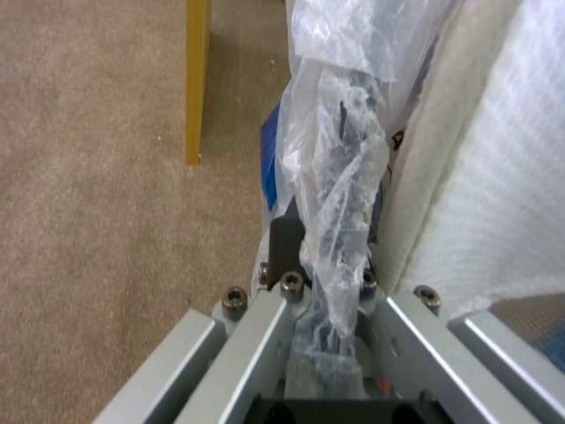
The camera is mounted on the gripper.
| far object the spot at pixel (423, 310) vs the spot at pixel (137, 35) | The spot at pixel (137, 35). |
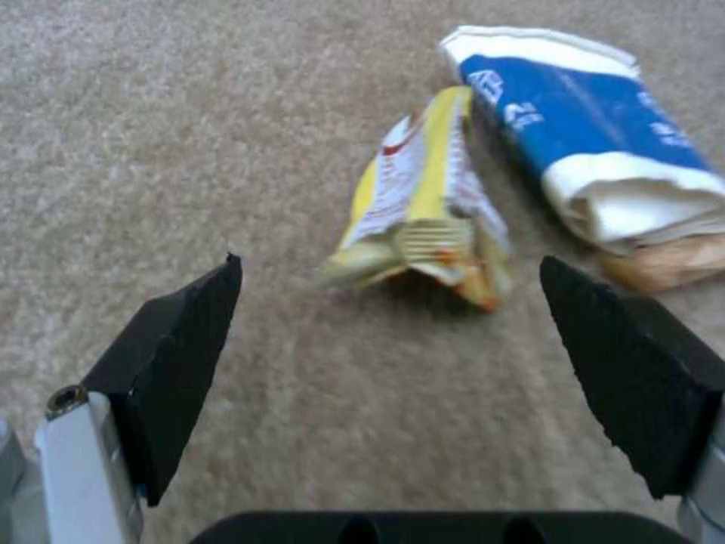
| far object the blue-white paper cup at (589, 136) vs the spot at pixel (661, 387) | The blue-white paper cup at (589, 136). |
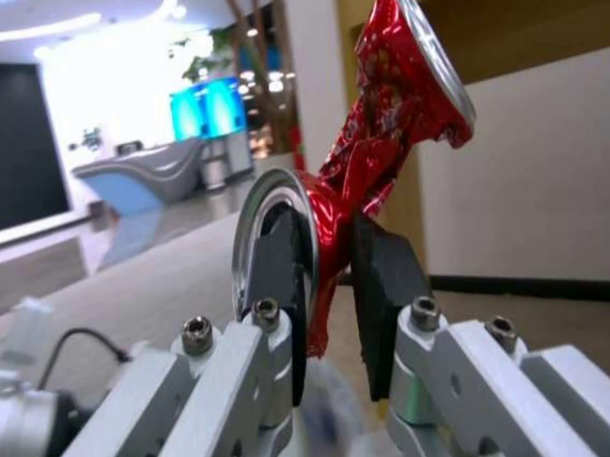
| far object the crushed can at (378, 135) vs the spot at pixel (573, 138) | The spot at pixel (573, 138). |
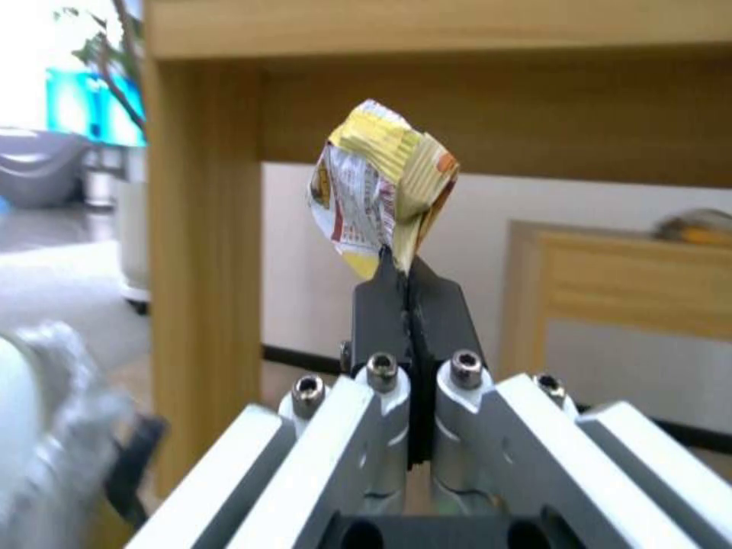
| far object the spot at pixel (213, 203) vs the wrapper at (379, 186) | The spot at pixel (213, 203). |
